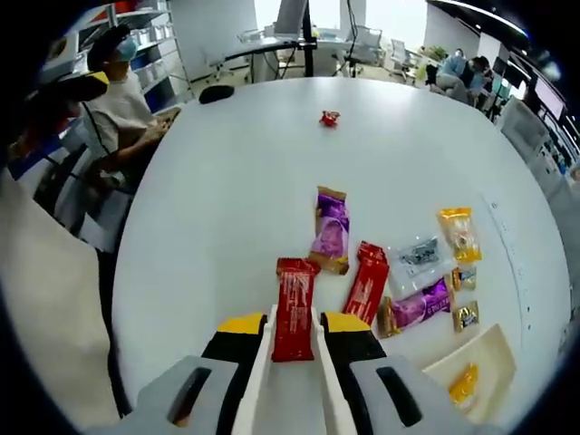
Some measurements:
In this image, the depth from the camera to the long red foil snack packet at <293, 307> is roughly 133 millimeters.
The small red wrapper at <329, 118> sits 271 millimeters from the camera.
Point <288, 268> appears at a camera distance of 153 millimeters.
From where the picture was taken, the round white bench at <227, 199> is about 213 millimeters away.
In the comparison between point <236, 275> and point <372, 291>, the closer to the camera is point <372, 291>.
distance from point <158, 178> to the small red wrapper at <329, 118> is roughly 294 millimeters
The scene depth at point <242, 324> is 84 millimeters.
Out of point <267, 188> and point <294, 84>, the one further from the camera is point <294, 84>.
